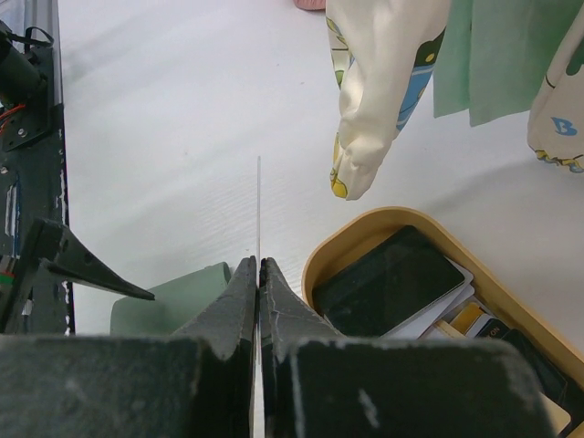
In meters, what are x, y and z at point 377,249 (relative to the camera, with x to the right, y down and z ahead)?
(0.059, 0.021, 0.281)

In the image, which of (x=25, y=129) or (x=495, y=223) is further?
(x=25, y=129)

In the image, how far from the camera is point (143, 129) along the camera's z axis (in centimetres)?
43.3

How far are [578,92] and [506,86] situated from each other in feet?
0.16

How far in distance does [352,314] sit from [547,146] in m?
0.15

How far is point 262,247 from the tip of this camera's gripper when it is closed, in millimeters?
183

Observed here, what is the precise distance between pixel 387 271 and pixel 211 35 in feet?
1.22

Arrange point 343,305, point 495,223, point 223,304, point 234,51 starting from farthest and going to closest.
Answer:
point 234,51
point 495,223
point 343,305
point 223,304

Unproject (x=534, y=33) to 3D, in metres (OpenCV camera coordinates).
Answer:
(0.123, -0.095, 0.210)

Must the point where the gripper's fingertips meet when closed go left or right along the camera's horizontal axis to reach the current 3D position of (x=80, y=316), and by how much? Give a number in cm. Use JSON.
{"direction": "left", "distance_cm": 17.8}

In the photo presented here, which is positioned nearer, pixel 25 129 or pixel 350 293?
pixel 350 293

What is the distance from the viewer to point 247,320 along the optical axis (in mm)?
87

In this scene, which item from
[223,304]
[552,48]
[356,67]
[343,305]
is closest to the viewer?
[223,304]

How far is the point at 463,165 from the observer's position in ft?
1.06

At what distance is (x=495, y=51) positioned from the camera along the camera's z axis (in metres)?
0.22

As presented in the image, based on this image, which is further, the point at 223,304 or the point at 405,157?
the point at 405,157

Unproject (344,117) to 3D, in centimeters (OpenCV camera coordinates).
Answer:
(2.2, -4.4, 17.4)

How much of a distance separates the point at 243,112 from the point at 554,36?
27.0cm

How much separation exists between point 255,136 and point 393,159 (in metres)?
0.13

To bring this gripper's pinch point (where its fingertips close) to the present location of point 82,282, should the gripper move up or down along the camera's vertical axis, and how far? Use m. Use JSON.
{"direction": "down", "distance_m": 0.023}

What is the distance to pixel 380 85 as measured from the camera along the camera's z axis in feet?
0.45

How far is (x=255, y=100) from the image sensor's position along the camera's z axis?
0.41m

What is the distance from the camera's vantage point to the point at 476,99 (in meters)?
0.25

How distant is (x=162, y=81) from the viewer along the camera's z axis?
0.46 m

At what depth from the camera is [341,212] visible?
330 mm

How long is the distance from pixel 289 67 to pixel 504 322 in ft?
1.02

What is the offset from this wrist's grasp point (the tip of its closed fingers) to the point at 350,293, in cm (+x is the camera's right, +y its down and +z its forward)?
(5.2, 3.3, 12.0)
